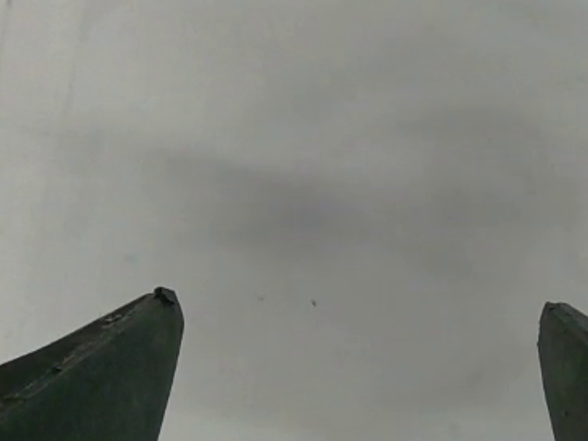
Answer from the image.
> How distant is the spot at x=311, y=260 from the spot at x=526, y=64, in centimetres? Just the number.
9.0
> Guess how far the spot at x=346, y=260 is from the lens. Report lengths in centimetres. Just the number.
22.2
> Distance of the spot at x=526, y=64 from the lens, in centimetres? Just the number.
20.5
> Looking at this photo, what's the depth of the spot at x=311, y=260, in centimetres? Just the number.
22.2
